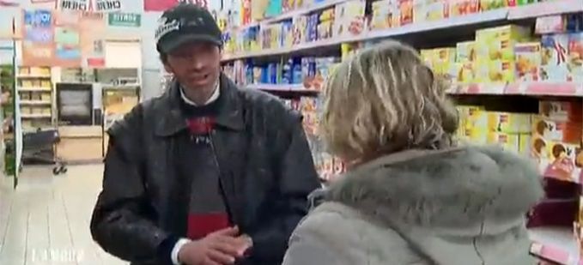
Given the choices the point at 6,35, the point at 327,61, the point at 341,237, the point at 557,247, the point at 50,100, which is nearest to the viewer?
the point at 341,237

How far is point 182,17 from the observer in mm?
2082

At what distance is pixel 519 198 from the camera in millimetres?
1396

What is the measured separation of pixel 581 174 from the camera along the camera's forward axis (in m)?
2.47

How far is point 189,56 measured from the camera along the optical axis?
6.84 ft

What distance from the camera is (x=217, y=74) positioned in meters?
2.14

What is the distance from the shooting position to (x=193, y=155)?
2.10 m

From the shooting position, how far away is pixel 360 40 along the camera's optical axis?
4.32 metres

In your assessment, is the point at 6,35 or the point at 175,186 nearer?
the point at 175,186

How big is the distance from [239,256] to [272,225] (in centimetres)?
16

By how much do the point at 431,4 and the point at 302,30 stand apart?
2048 millimetres

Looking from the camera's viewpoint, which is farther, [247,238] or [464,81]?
[464,81]

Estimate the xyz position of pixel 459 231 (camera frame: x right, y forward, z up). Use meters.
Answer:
(0.29, 1.35, -0.17)

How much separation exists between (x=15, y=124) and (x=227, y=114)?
10.2 metres

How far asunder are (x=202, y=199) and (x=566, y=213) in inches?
64.5

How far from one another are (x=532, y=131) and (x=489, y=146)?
1.37m

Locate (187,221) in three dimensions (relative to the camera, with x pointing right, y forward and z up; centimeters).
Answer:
(-28, 210, -24)

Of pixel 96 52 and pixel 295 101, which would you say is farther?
pixel 96 52

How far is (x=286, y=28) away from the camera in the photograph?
5816 mm

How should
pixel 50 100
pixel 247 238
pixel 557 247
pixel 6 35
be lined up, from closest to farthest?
pixel 247 238, pixel 557 247, pixel 6 35, pixel 50 100

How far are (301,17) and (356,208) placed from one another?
4.17m

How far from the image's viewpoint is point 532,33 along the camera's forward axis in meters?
2.80

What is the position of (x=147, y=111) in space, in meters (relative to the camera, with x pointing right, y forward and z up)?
(-0.40, 2.14, 0.06)
